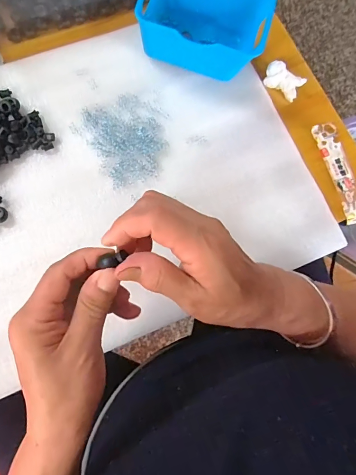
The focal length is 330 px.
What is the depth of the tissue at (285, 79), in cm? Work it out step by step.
Opposite edges: (269, 63), (302, 86)
Physical size ≈ 5.4 cm
Size in pixels = √((302 − 269)² + (86 − 63)²) = 40 px
Depth = focal length × physical size / size in pixels = 330 × 5.4 / 40 = 44.6 cm
